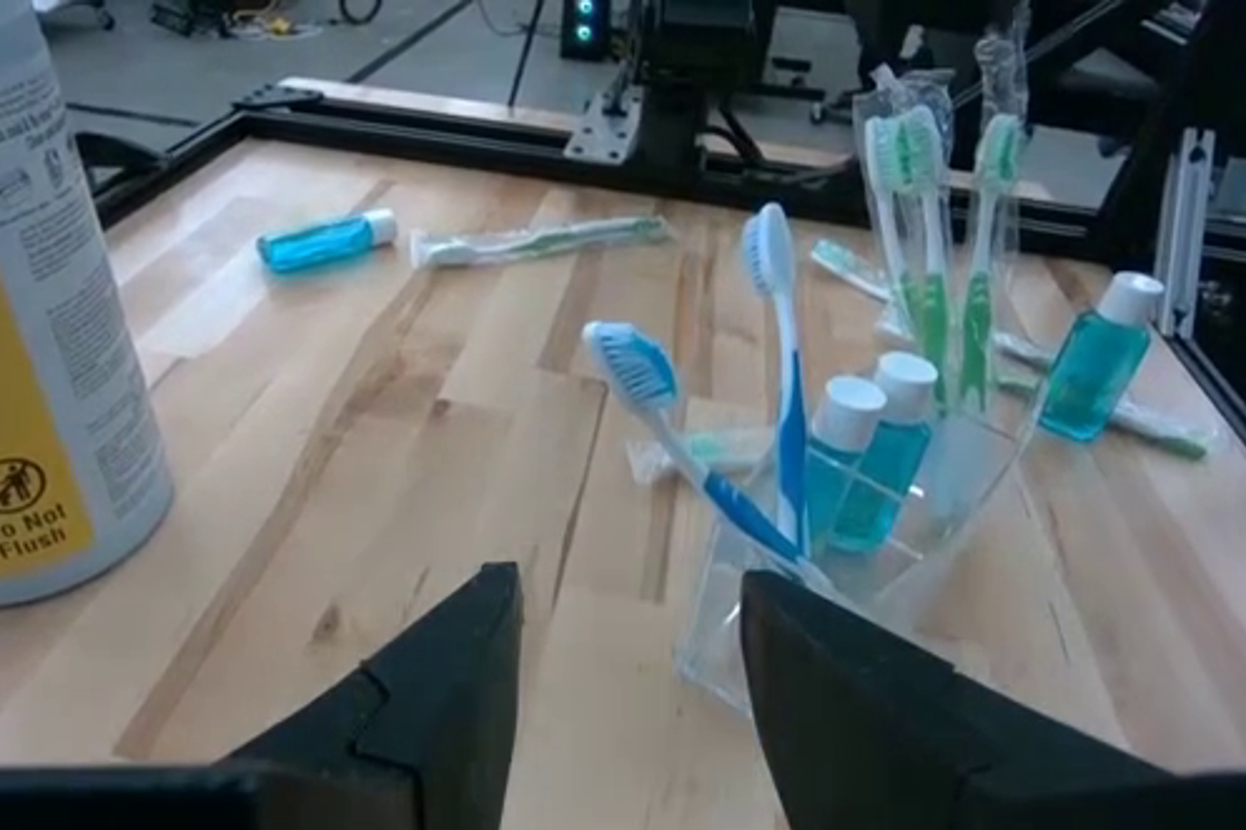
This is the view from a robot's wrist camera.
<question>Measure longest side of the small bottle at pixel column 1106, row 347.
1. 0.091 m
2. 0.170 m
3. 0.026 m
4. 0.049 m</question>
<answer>1. 0.091 m</answer>
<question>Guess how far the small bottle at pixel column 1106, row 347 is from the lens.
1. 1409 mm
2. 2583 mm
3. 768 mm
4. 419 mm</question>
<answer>4. 419 mm</answer>
